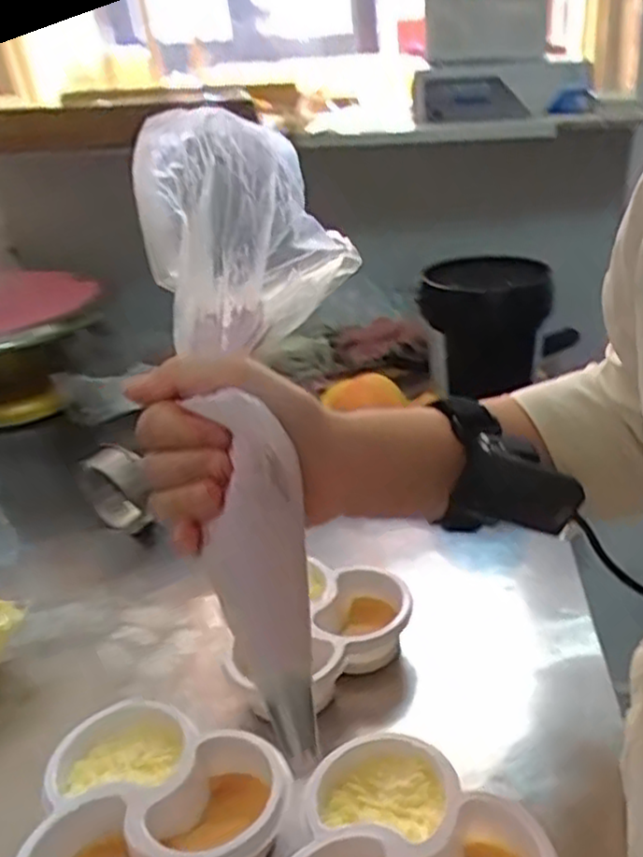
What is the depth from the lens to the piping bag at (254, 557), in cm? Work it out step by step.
Edges: (187, 110), (309, 769)
Physical size parallel to the image plane ≈ 32.2 cm
Apparent size = √((309 - 187)² + (769 - 110)²) = 670 px
Focal length ≈ 720 px
Depth = focal length · physical size / apparent size = 720 · 32.2 / 670 = 34.6 cm
